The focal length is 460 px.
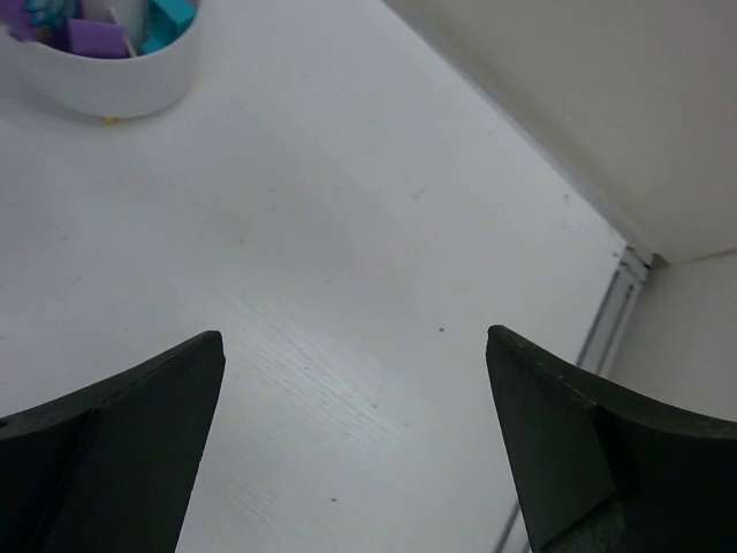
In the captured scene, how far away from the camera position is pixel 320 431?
1.306 ft

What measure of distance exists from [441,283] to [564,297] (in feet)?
0.564

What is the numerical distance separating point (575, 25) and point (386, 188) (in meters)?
0.267

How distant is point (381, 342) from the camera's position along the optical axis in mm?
440

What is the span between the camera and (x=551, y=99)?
561mm

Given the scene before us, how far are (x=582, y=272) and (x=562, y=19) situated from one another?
0.289 m

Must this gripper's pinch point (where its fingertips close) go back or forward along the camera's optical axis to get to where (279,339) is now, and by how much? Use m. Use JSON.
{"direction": "forward", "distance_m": 0.254}

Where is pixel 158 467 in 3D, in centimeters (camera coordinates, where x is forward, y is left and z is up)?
(10.2, 4.8, -4.2)

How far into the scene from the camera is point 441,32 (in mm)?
571

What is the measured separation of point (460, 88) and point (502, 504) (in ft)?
1.553

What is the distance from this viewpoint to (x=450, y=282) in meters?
0.487

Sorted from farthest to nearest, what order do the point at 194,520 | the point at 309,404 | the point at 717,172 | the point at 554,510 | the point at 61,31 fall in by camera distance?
the point at 717,172 → the point at 309,404 → the point at 194,520 → the point at 61,31 → the point at 554,510

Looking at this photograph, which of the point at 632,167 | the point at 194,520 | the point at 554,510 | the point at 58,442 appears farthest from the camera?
the point at 632,167

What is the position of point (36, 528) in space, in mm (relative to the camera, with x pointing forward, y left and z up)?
(67, 50, -37)

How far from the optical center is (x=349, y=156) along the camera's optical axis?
1.561ft

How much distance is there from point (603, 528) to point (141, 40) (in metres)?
0.427

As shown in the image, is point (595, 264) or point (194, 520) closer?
point (194, 520)

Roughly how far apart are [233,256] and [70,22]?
19.8 centimetres

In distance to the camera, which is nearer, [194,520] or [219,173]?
[194,520]

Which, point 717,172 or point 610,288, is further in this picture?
point 610,288

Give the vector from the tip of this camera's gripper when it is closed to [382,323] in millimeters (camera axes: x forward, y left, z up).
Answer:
(296, -17, -23)

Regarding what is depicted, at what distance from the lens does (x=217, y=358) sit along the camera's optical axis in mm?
142

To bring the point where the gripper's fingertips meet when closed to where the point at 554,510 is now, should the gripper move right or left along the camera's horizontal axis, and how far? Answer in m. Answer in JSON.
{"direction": "right", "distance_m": 0.044}

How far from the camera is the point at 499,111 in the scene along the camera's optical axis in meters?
0.578

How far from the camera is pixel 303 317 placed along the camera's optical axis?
1.365 feet

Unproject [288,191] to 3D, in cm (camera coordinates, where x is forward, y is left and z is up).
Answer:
(44.0, 8.0, 8.5)

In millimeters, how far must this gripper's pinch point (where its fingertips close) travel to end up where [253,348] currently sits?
265
